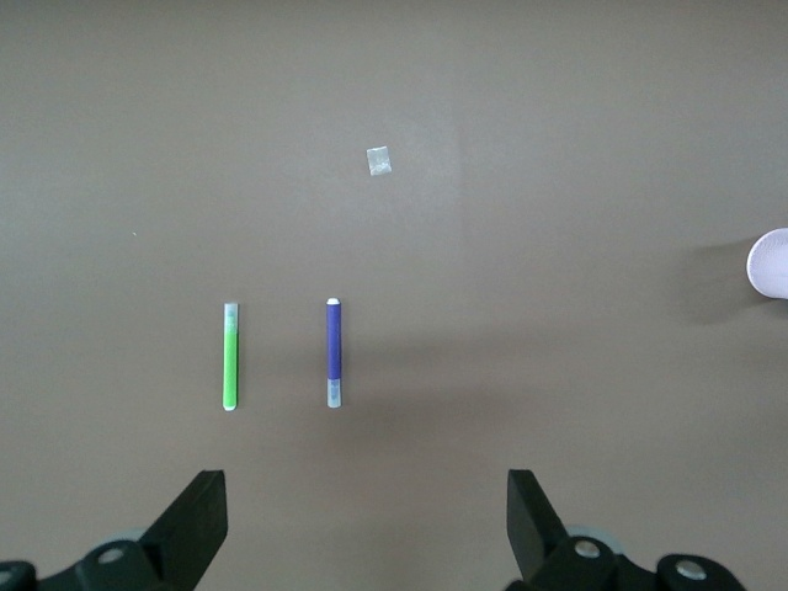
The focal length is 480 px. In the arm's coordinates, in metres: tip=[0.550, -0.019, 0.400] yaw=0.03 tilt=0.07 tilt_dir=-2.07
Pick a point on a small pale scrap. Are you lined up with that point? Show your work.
Small pale scrap: pixel (379, 161)
Going straight down, the gripper lands at: (402, 300)
Offset right in the picture ≈ -0.022 m
Offset up in the picture ≈ 0.162 m
Picture right, in the arm's axes = (cos(yaw), sin(yaw)) = (cos(0.03), sin(0.03)) = (1.000, 0.030)
Picture up, in the arm's axes = (-sin(yaw), cos(yaw)) = (-0.030, 1.000)
Move = offset right × picture right + offset up × picture up = -0.022 × (1.000, 0.030) + 0.162 × (-0.030, 1.000) = (-0.027, 0.161) m
Target = tip + move = (0.550, -0.019) + (-0.027, 0.161) = (0.523, 0.142) m
Length of the move = √((-0.027)² + 0.161²) = 0.163 m
Lined up (within 0.02 m)? 0.163 ≥ 0.02, so no
